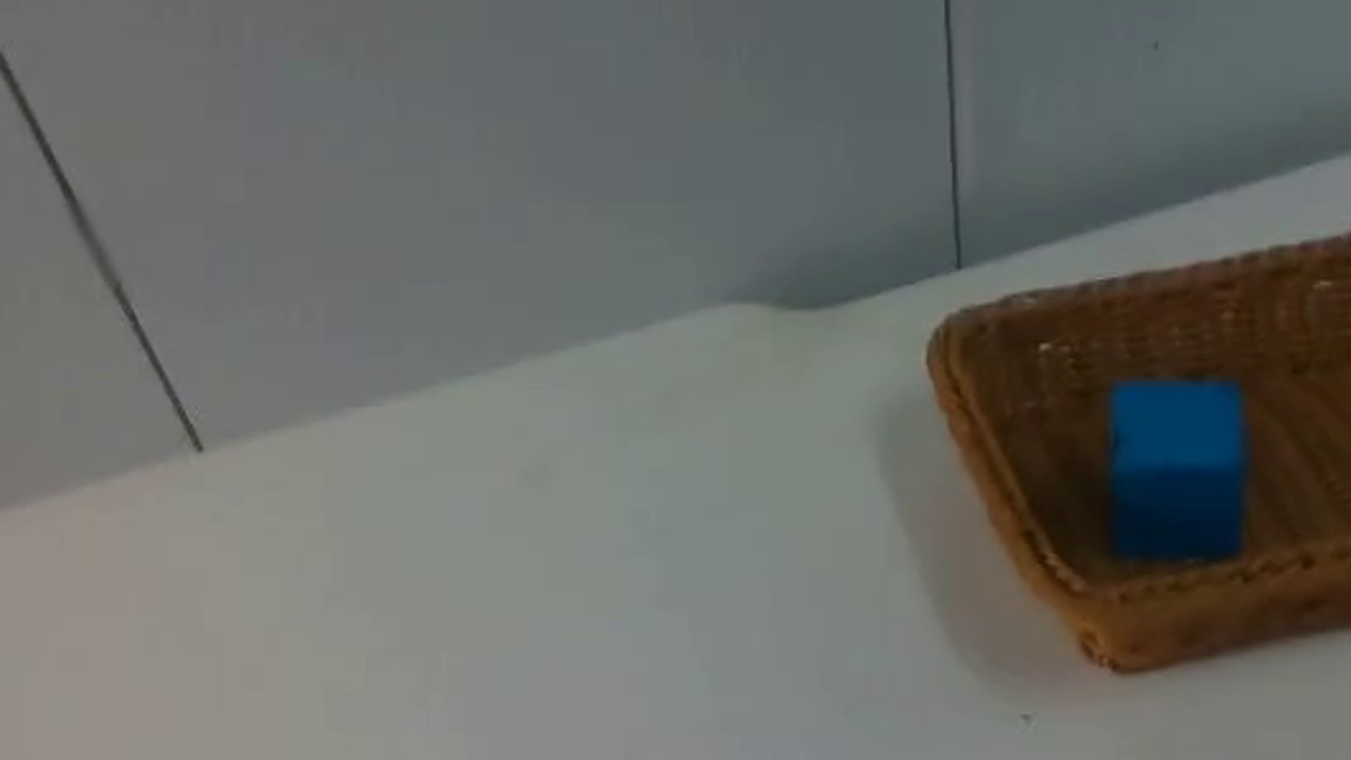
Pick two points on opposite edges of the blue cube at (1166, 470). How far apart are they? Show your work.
True size ~ 4.9 cm
Edge pixels: (1111, 470), (1245, 470)
Apparent size = 1245 - 1111 = 134 px
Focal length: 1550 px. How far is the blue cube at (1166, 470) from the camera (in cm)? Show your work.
Distance = focal length * true size / apparent size = 1550 * 4.9 / 134 = 56.7 cm
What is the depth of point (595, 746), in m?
0.602
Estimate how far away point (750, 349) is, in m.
0.779
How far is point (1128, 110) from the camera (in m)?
0.825
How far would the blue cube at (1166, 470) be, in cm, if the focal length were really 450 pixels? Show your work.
Distance = focal length * true size / apparent size = 450 * 4.9 / 134 = 16.5 cm
